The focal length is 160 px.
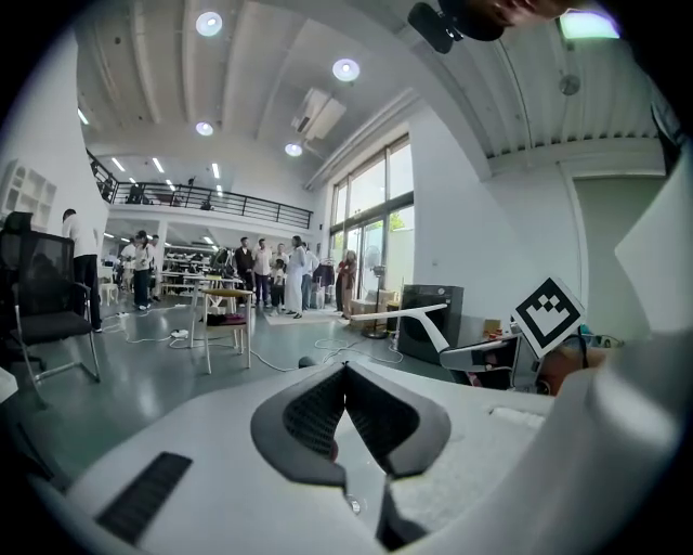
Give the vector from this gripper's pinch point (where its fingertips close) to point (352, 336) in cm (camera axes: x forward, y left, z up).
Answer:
(228.8, -9.4, -83.9)

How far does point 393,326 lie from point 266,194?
19.296 feet

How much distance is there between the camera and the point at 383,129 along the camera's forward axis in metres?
3.112

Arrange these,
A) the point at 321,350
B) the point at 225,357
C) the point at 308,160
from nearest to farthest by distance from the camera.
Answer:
the point at 225,357
the point at 321,350
the point at 308,160

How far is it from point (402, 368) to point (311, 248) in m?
5.255

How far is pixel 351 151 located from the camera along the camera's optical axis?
405.9 centimetres

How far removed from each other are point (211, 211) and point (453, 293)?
20.599 ft

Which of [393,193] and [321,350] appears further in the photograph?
[393,193]

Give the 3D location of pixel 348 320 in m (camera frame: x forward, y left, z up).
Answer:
(3.362, -0.050, -0.890)

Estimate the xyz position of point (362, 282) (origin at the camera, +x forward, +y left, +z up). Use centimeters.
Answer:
(415.2, -42.2, -11.3)

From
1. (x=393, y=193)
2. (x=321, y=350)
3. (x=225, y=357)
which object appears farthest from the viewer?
(x=393, y=193)

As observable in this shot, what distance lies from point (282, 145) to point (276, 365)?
22.663 ft

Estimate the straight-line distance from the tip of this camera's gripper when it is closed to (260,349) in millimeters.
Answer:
1898

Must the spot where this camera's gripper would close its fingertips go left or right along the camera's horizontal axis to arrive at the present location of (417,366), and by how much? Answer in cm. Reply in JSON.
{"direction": "right", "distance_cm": 73.6}

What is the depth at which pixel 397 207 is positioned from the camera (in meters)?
3.182

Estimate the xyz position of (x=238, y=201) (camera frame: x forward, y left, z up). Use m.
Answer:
(4.665, 3.625, 2.613)

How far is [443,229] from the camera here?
2.187 metres

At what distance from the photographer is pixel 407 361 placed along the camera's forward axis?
162.7cm

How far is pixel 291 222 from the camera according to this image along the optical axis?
18.867 feet

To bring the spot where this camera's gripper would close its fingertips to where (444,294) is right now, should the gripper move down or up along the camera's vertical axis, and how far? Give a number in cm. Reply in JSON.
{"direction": "down", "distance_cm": 11.0}

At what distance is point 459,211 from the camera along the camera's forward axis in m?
1.972

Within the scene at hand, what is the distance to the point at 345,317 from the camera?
350.5 cm

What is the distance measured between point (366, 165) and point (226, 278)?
14.887 feet

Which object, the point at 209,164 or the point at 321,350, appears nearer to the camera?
the point at 321,350

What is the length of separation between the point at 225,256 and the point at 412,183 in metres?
3.546

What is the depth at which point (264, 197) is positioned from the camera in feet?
16.922

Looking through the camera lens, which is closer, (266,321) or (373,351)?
(373,351)
